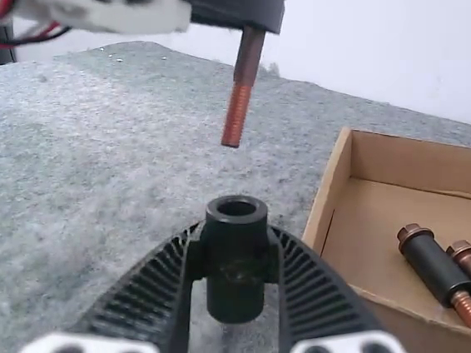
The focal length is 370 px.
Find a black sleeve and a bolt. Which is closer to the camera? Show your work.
Black sleeve: pixel (235, 264), depth: about 10.7 cm
Bolt: pixel (238, 101), depth: about 15.9 cm
Depths: 10.7 < 15.9
Closer: black sleeve
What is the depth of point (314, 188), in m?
0.28
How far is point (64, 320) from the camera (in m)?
0.17
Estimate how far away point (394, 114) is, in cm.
43.5
